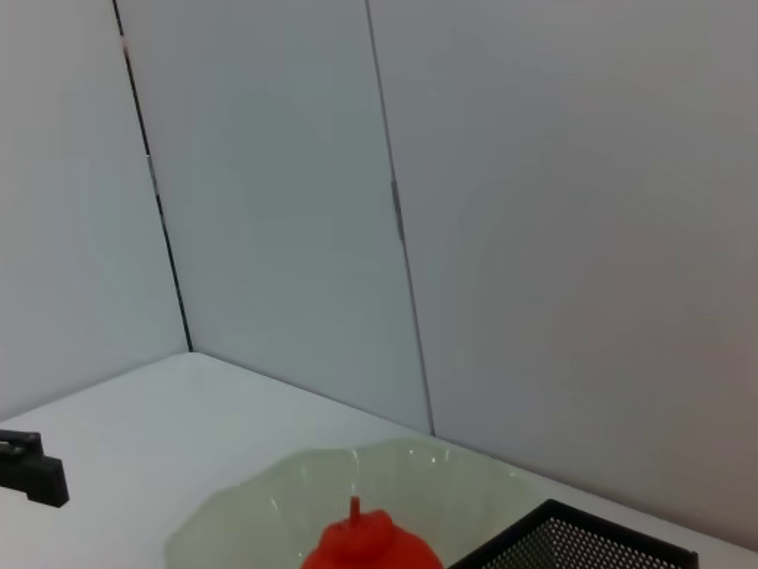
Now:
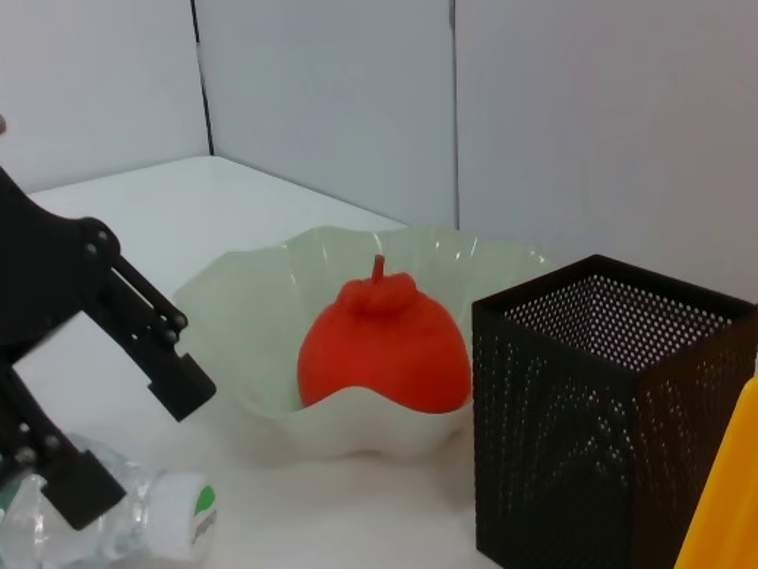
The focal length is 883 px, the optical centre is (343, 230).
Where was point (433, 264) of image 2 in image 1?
[410, 477]
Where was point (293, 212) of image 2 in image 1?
[273, 413]
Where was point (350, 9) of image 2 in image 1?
[307, 221]
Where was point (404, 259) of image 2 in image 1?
[382, 475]
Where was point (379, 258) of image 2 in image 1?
[355, 499]
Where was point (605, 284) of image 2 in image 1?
[561, 527]
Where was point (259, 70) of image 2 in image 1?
[229, 274]
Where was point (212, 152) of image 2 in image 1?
[191, 349]
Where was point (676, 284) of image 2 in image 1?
[623, 531]
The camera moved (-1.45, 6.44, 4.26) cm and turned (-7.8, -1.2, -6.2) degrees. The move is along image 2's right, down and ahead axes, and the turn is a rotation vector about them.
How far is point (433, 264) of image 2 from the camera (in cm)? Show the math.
Match in image 1: (410, 477)
Lens distortion: small
Without the rotation = (410, 477) rotated by (7.8, 1.2, 6.2) degrees = (406, 358)
Shift in y = 358 - 264 = 94 px
Pixels from centre = 358 - 230 = 128 px
Depth = (focal length * move down - pixels from centre * move ahead) / shift = (883 * 6.44 - 128 * 4.26) / 94 = (5686.52 - 545.28) / 94 = 5141.24 / 94 = 54.7 cm
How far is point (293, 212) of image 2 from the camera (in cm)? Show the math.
Match in image 1: (273, 413)
Lens distortion: small
Without the rotation = (273, 413) rotated by (7.8, 1.2, 6.2) degrees = (280, 283)
Shift in y = 283 - 212 = 71 px
Pixels from centre = 283 - 230 = 53 px
Depth = (focal length * move down - pixels from centre * move ahead) / shift = (883 * 6.44 - 53 * 4.26) / 71 = (5686.52 - 225.78) / 71 = 5460.74 / 71 = 76.9 cm
